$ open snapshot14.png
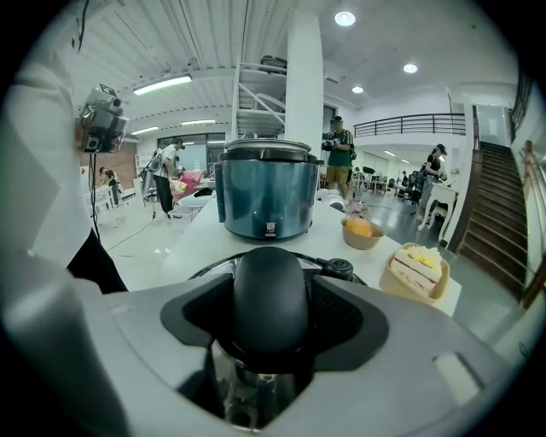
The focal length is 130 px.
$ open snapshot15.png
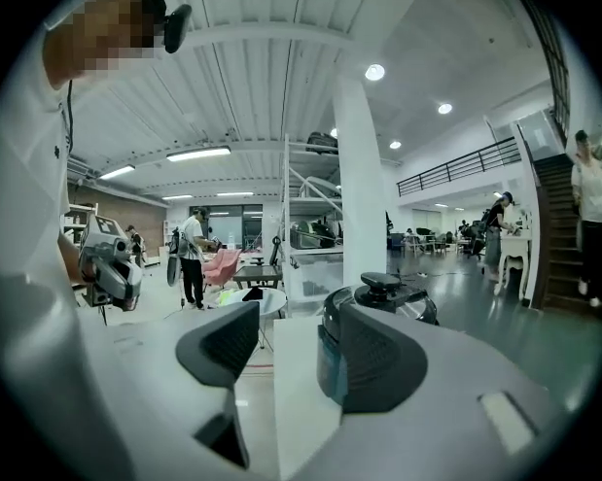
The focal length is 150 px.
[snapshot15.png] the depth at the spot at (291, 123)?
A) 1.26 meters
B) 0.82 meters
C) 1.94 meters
C)
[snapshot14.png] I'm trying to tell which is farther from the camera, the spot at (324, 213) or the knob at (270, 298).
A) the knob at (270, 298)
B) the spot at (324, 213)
B)
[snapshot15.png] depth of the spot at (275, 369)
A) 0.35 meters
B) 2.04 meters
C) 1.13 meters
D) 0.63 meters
A)
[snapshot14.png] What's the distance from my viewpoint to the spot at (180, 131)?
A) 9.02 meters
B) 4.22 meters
B)
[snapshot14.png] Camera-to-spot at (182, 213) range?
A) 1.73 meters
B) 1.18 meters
A)
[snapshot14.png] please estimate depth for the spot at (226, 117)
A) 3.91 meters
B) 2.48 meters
A)
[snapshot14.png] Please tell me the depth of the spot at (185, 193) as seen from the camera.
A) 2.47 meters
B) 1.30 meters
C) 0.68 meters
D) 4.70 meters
A)
